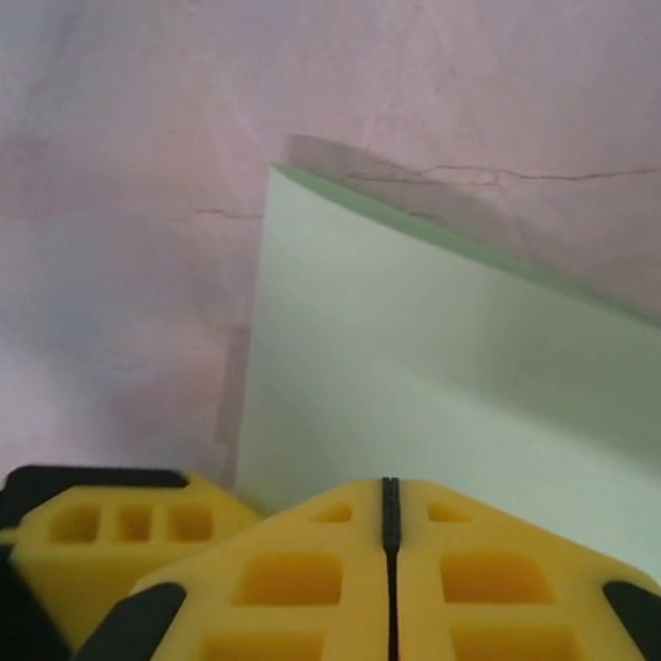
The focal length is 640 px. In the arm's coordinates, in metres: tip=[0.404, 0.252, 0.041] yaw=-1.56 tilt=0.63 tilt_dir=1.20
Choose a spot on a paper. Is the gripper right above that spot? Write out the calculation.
Paper: at (504, 403)
Where the gripper would land: (474, 439)
Error right in the image ≈ 0.006 m
Error up in the image ≈ 0.009 m
Image right, in the arm's axes = (cos(yaw), sin(yaw)) = (cos(-1.56), sin(-1.56)) = (0.011, -1.000)
Image up, in the arm's axes = (-sin(yaw), cos(yaw)) = (1.000, 0.011)
Move = error right × image right + error up × image up = 0.006 × (0.011, -1.000) + 0.009 × (1.000, 0.011) = (0.009, -0.006) m
New position = tip + move = (0.404, 0.252) + (0.009, -0.006) = (0.413, 0.246) m
Length of the move = √(0.009² + (-0.006)²) = 0.011 m
Lined up (within 0.02 m)? 0.011 < 0.02, so yes
